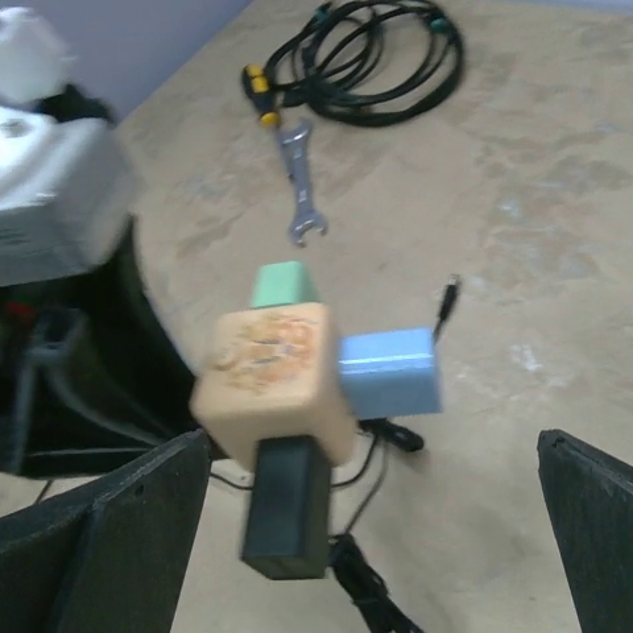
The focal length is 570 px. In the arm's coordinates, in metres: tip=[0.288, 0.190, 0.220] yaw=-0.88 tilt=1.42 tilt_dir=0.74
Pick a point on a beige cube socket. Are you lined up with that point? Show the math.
Beige cube socket: at (267, 394)
Where the gripper would land if it went straight down: (499, 574)
Gap right in the picture ~ -0.062 m
Gap up in the picture ~ 0.044 m
Picture right, in the arm's axes = (cos(yaw), sin(yaw)) = (cos(-0.88), sin(-0.88)) = (0.637, -0.771)
Picture up, in the arm's axes = (-sin(yaw), cos(yaw)) = (0.771, 0.637)
Move = gap right * picture right + gap up * picture up = -0.062 * (0.637, -0.771) + 0.044 * (0.771, 0.637) = (-0.006, 0.076) m
Target = tip + move = (0.288, 0.190) + (-0.006, 0.076) = (0.282, 0.266) m
Length of the move = sqrt((-0.006)**2 + 0.076**2) = 0.076 m
Lined up (within 0.02 m)? 0.076 >= 0.02, so no
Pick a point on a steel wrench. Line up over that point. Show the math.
Steel wrench: at (306, 218)
Where the gripper would land if it went straight down: (499, 574)
Gap right in the picture ~ -0.132 m
Gap up in the picture ~ 0.297 m
Picture right, in the arm's axes = (cos(yaw), sin(yaw)) = (cos(-0.88), sin(-0.88)) = (0.637, -0.771)
Picture up, in the arm's axes = (-sin(yaw), cos(yaw)) = (0.771, 0.637)
Move = gap right * picture right + gap up * picture up = -0.132 * (0.637, -0.771) + 0.297 * (0.771, 0.637) = (0.145, 0.291) m
Target = tip + move = (0.288, 0.190) + (0.145, 0.291) = (0.433, 0.481) m
Length of the move = sqrt(0.145**2 + 0.291**2) = 0.325 m
Lined up already (within 0.02 m)? 0.325 >= 0.02, so no
